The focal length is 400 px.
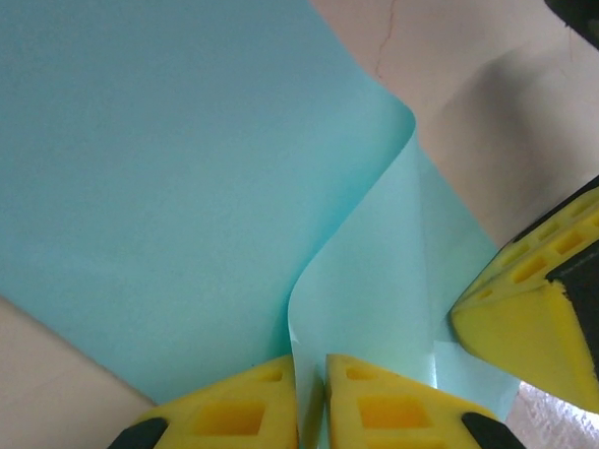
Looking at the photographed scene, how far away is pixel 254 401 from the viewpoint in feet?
0.23

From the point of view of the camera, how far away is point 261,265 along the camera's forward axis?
0.10 meters

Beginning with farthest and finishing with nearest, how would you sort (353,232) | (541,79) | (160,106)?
1. (541,79)
2. (353,232)
3. (160,106)

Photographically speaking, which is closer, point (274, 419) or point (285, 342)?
point (274, 419)

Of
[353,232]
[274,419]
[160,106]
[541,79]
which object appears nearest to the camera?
[274,419]

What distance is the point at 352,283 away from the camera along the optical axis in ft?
0.35

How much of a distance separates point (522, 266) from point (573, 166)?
3.47 inches

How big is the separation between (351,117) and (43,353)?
91mm

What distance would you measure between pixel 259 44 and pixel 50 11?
4.4cm

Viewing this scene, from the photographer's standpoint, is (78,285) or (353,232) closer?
(78,285)

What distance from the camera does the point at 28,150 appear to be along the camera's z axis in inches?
2.96

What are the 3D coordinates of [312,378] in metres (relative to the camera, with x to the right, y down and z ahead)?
(0.003, 0.034, 0.089)

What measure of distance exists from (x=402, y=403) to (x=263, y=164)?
6.1 cm

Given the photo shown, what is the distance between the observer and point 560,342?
0.302 feet

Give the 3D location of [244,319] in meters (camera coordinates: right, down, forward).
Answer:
(-0.013, 0.022, 0.093)

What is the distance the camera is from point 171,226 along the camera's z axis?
0.285 ft

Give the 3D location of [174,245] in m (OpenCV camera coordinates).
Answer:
(-0.027, 0.005, 0.087)

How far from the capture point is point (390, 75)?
0.394 feet

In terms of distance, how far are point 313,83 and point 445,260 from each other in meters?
0.07

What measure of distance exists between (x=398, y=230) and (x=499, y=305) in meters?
0.03

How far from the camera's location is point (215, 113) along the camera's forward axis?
93mm

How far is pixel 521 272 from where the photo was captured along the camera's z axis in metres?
0.11

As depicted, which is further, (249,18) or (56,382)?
(249,18)
